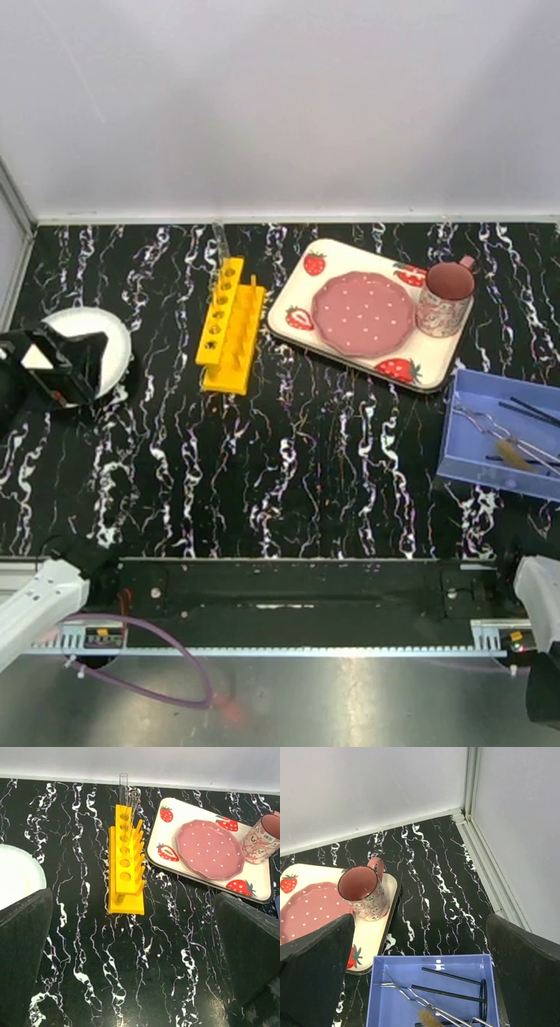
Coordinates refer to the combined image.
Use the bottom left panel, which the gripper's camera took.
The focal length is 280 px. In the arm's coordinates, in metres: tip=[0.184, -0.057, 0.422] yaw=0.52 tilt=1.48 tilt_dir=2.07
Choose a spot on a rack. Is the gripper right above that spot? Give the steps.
Rack: pixel (125, 864)
Where the gripper would land: (80, 1001)
Error right in the picture ≈ 0.054 m
Error up in the picture ≈ 0.246 m
Picture right, in the arm's axes = (cos(yaw), sin(yaw)) = (cos(0.52), sin(0.52)) = (0.868, 0.497)
Picture up, in the arm's axes = (-sin(yaw), cos(yaw)) = (-0.497, 0.868)
Move = error right · picture right + error up · picture up = 0.054 · (0.868, 0.497) + 0.246 · (-0.497, 0.868) = (-0.075, 0.240) m
New position = tip + move = (0.184, -0.057) + (-0.075, 0.240) = (0.109, 0.183) m
Length of the move = √((-0.075)² + 0.240²) = 0.251 m
Lined up (within 0.02 m)? 0.251 ≥ 0.02, so no
